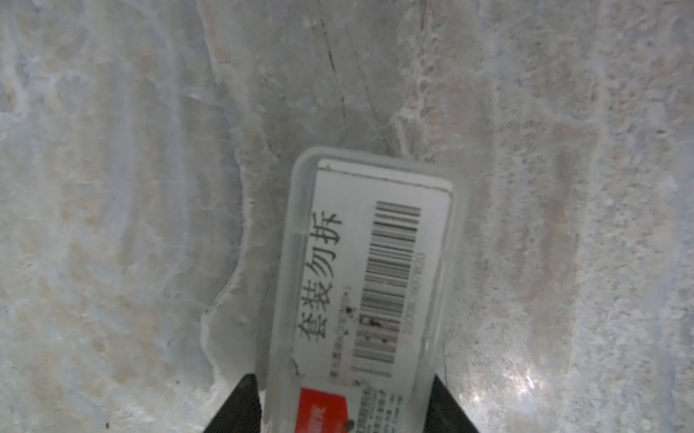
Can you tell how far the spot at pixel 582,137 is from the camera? 9.1 centimeters
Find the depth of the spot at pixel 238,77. 9.0 centimeters
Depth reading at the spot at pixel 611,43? 8.8 centimeters
